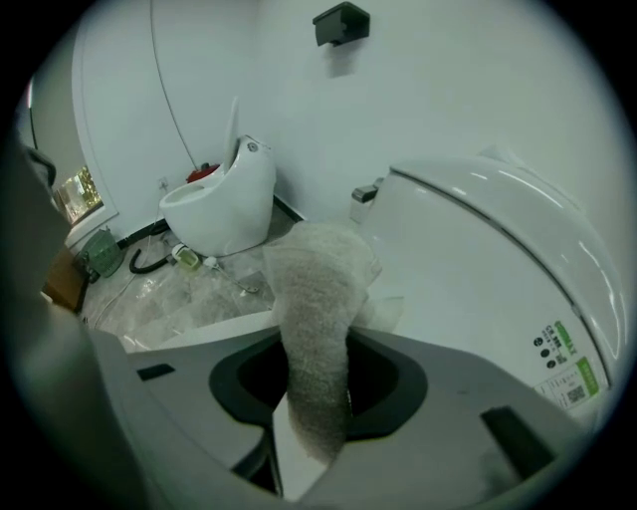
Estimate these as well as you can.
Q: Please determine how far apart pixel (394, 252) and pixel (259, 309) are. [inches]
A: 25.6 inches
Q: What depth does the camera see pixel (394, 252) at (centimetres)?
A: 17.8 centimetres
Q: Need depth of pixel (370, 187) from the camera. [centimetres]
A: 20.9 centimetres
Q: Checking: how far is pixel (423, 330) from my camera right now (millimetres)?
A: 156 millimetres
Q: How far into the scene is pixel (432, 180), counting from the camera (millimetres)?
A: 125 millimetres
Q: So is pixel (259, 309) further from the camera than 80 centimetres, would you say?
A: Nope
